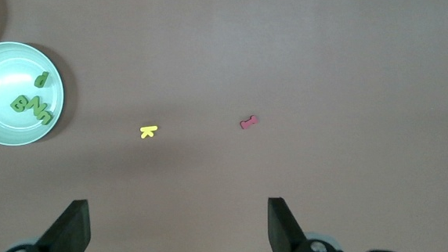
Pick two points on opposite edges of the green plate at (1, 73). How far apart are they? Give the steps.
Actual size ≈ 19.7 cm
Edge pixels: (11, 42), (11, 145)
Apparent size = 145 - 42 = 103 px
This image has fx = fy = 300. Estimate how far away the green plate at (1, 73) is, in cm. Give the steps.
Distance = focal length × actual size / apparent size = 300 × 19.7 / 103 = 57.4 cm
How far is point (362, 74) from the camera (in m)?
0.60
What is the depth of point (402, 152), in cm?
61.5
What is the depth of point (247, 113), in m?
0.60
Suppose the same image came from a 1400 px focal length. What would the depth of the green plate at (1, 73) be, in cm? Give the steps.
Distance = focal length × actual size / apparent size = 1400 × 19.7 / 103 = 267.8 cm
